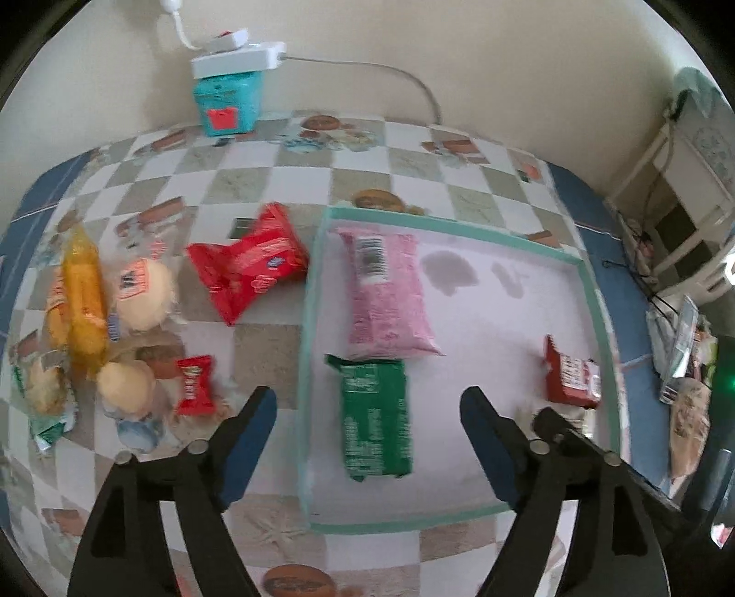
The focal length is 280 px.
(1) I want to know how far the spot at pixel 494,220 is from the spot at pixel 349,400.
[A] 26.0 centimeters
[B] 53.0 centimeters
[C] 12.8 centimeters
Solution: A
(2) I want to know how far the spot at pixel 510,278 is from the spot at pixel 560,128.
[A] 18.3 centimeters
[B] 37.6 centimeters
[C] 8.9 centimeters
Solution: B
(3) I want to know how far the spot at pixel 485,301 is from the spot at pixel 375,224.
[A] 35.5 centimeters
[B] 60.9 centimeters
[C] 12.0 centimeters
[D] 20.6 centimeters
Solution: C
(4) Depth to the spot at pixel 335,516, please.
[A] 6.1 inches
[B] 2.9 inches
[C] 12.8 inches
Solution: A
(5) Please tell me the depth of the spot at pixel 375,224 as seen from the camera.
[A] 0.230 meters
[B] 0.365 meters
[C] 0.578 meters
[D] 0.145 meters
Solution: A
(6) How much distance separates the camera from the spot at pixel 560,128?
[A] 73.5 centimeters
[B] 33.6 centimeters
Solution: B
